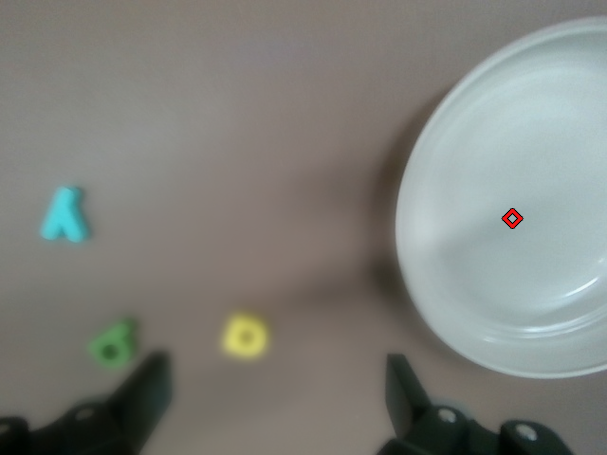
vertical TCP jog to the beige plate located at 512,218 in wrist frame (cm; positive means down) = -5.9
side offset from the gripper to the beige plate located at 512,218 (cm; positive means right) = +13.8
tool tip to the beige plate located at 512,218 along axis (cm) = 6.5
